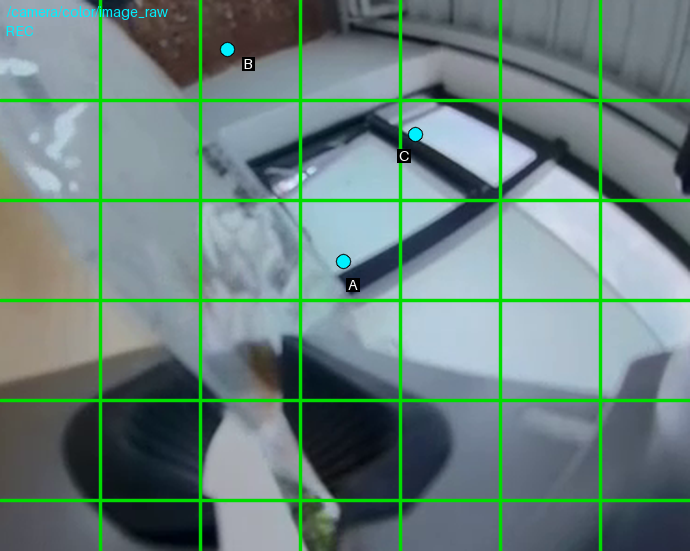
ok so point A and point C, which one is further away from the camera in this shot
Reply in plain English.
That's point C.
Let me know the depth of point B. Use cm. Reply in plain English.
It's roughly 164 cm from the lens.
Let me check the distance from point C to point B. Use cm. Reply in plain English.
About 166 cm, straight-line.
